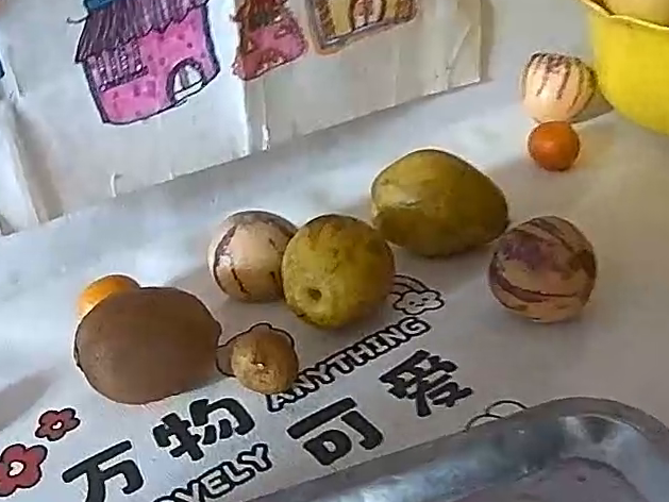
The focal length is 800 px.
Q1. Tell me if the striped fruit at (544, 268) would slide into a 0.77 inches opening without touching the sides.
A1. Nope

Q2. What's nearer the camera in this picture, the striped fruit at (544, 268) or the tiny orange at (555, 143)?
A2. striped fruit

